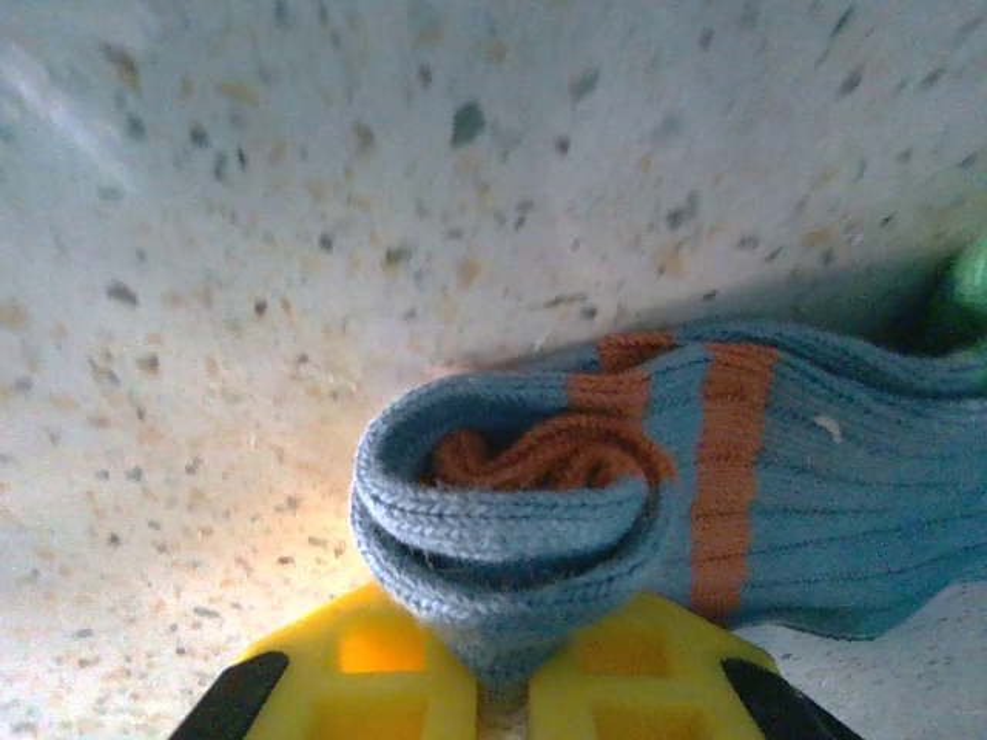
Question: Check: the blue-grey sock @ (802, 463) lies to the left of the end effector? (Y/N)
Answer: N

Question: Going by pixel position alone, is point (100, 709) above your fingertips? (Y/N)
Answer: N.

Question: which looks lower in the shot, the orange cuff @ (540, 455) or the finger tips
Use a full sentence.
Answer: The finger tips are lower in the shot.

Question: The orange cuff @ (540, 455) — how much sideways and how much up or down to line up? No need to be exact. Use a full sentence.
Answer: For a straight-on approach to the orange cuff @ (540, 455), shift the end effector 0 cm right and 3 cm up.

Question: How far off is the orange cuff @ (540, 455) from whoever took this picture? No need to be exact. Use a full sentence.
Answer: The distance between the lens and the orange cuff @ (540, 455) is 7 cm.

